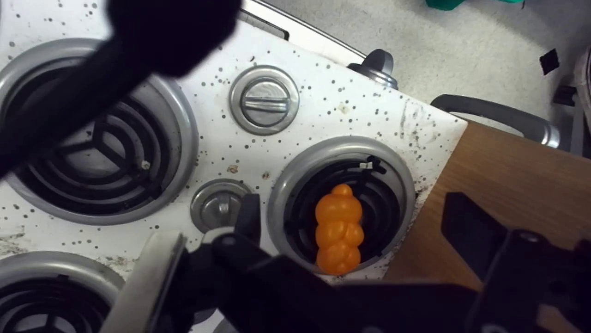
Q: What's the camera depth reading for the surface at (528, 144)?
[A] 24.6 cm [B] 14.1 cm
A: A
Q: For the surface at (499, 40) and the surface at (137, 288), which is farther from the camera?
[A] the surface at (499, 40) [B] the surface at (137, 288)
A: A
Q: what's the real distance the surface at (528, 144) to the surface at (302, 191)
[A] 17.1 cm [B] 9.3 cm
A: A
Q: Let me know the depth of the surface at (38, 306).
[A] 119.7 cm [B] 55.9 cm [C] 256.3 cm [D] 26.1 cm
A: D
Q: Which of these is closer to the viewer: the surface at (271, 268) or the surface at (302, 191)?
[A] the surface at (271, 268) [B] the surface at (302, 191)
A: A
